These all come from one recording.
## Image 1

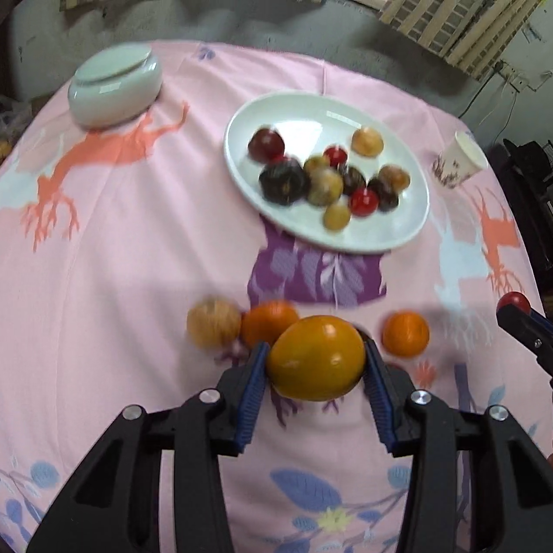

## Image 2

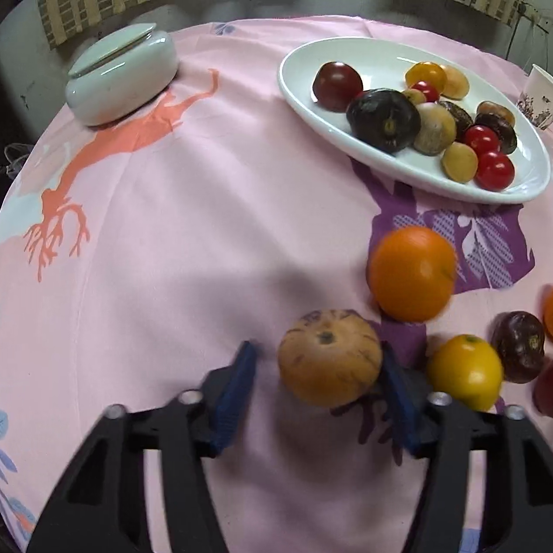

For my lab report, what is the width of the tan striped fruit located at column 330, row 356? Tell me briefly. 0.040 m or so.
